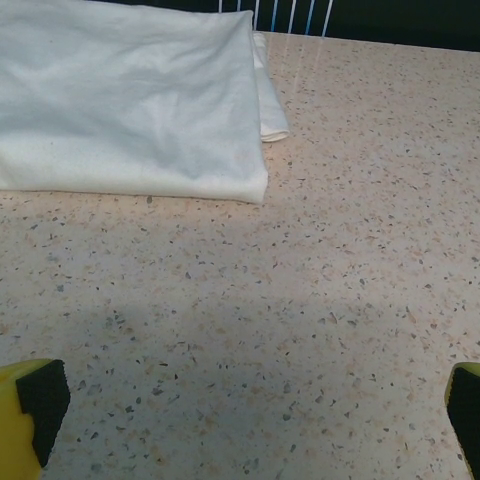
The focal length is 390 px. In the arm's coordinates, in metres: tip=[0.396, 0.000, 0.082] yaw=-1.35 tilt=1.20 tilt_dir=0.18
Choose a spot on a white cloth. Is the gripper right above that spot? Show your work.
White cloth: at (69, 95)
Where the gripper would land: (231, 453)
Error right in the image ≈ -0.117 m
Error up in the image ≈ 0.200 m
Image right, in the arm's axes = (cos(yaw), sin(yaw)) = (cos(-1.35), sin(-1.35)) = (0.219, -0.976)
Image up, in the arm's axes = (-sin(yaw), cos(yaw)) = (0.976, 0.219)
Move = error right × image right + error up × image up = -0.117 × (0.219, -0.976) + 0.200 × (0.976, 0.219) = (0.170, 0.158) m
New position = tip + move = (0.396, 0.000) + (0.170, 0.158) = (0.566, 0.158) m
Distance to move = √(0.170² + 0.158²) = 0.232 m
Lined up (within 0.02 m)? 0.232 ≥ 0.02, so no
